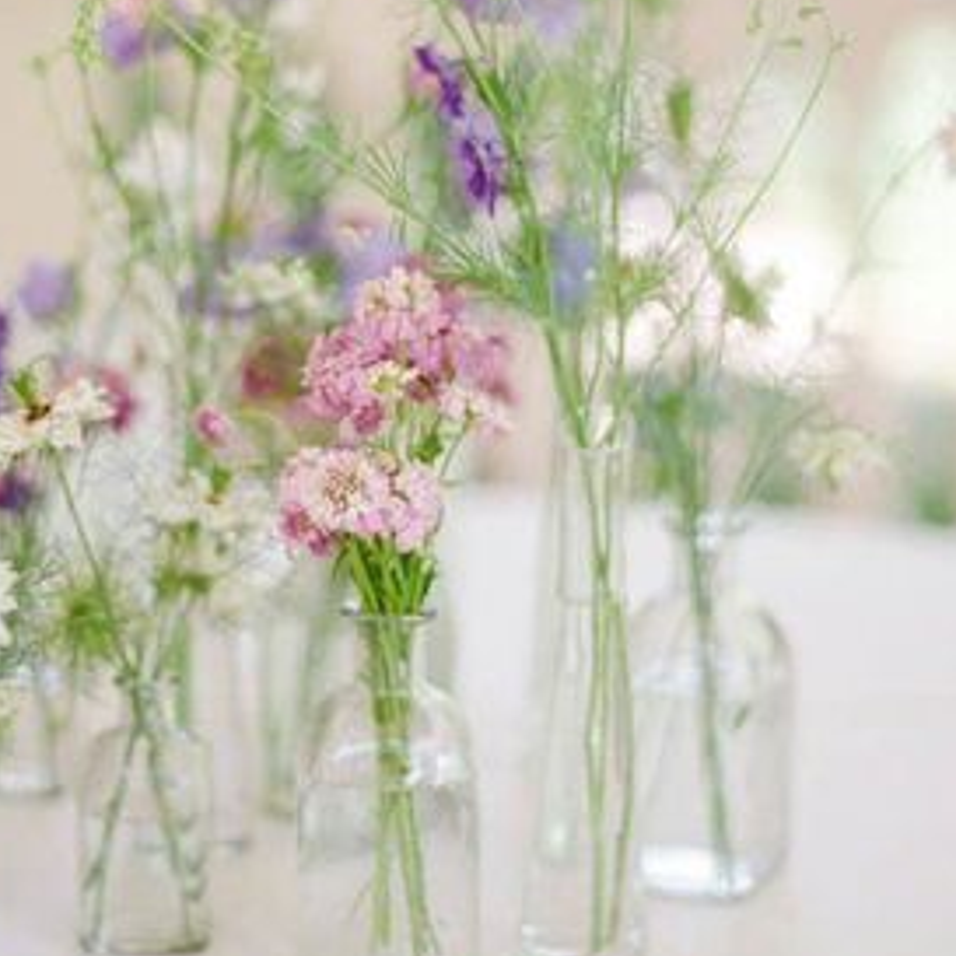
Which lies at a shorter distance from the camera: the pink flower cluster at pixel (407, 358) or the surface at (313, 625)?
the pink flower cluster at pixel (407, 358)
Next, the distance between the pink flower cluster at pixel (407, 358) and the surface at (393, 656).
0.09 m
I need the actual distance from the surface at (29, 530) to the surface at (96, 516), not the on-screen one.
0.05 m
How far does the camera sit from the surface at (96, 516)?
1.32 m
